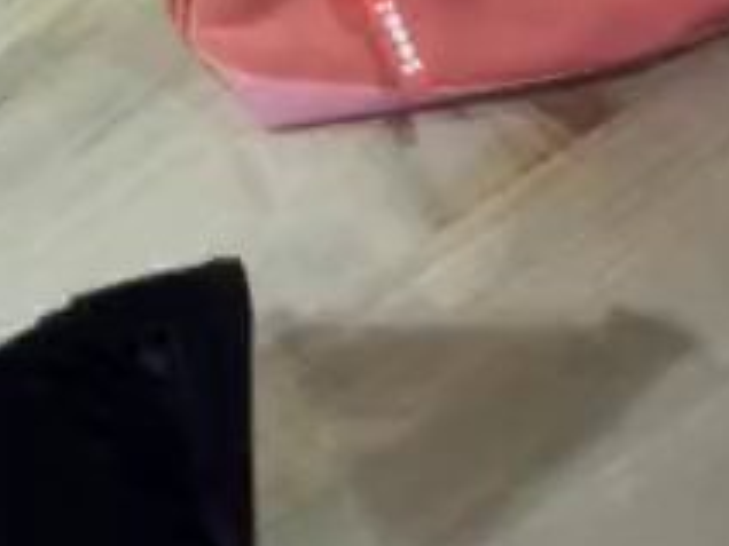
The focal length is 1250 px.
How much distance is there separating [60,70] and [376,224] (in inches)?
4.90

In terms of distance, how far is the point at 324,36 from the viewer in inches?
15.14

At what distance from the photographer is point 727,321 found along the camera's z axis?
0.417 metres

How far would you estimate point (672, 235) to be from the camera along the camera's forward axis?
0.421m

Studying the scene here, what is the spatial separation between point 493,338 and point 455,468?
4.4 cm

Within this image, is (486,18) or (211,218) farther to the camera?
(211,218)

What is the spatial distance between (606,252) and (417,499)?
102 millimetres

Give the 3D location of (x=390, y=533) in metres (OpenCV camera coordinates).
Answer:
(0.007, 0.084, 0.411)

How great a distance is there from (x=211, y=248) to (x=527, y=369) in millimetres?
112

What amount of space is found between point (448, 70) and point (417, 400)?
0.354 ft

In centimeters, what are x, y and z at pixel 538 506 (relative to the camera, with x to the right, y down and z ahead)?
(5.4, 7.4, 41.1)

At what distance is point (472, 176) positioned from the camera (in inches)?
16.70

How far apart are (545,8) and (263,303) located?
0.438 feet

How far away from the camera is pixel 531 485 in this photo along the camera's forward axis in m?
0.412

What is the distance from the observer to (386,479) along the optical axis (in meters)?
0.413

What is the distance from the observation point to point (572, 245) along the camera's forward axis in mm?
421

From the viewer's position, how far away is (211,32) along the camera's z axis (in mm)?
391

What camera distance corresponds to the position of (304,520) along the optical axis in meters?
0.412

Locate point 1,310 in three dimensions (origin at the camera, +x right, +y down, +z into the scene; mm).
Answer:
(-125, 13, 422)
